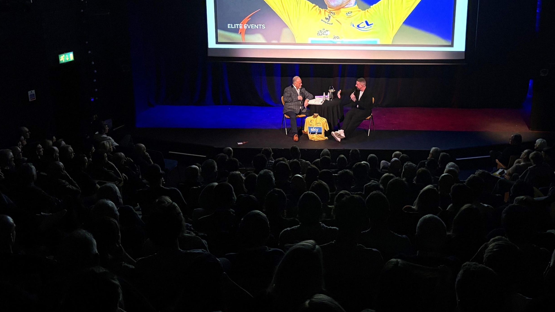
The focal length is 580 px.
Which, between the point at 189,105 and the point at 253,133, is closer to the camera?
the point at 253,133

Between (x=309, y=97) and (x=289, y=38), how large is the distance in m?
1.26

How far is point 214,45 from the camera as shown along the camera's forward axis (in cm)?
1052

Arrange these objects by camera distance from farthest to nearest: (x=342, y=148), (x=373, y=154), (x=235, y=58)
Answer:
(x=235, y=58) → (x=342, y=148) → (x=373, y=154)

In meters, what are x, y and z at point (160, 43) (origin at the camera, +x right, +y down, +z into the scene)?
(-2.32, -2.24, 11.66)

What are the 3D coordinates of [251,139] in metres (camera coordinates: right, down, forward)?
(-0.42, -0.27, 9.46)

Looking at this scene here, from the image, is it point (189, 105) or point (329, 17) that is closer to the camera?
point (329, 17)

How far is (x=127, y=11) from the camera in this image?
34.8 feet

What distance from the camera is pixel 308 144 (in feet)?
30.0

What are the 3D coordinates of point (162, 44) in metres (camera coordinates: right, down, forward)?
(-2.26, -2.21, 11.66)

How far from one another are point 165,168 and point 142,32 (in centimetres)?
386

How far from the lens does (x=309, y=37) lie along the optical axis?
33.3 feet

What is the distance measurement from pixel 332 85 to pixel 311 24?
5.75ft

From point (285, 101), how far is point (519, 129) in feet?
13.6

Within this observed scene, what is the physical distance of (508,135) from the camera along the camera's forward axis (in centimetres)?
940

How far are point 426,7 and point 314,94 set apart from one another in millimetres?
2864

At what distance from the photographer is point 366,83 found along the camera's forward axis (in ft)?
37.1

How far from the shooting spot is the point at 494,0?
10.4 meters

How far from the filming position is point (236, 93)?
1211 cm

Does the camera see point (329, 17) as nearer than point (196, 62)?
Yes

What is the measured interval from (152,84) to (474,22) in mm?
6487

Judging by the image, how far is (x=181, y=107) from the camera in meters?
12.1

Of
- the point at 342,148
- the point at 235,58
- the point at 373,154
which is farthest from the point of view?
the point at 235,58
